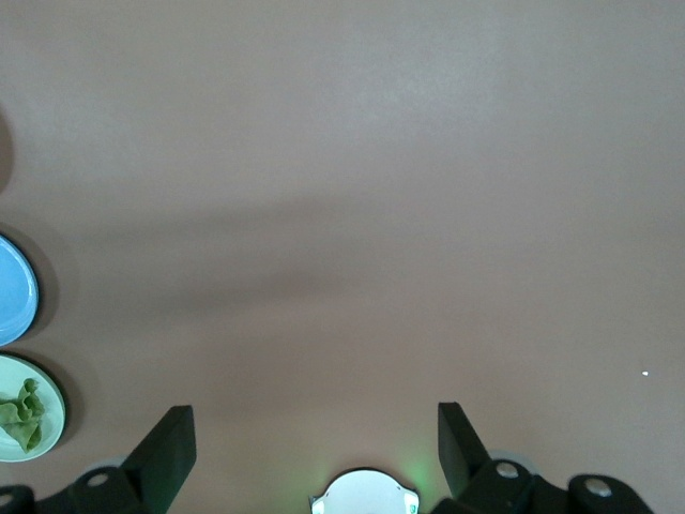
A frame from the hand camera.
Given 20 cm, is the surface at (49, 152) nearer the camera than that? No.
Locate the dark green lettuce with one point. (18, 416)
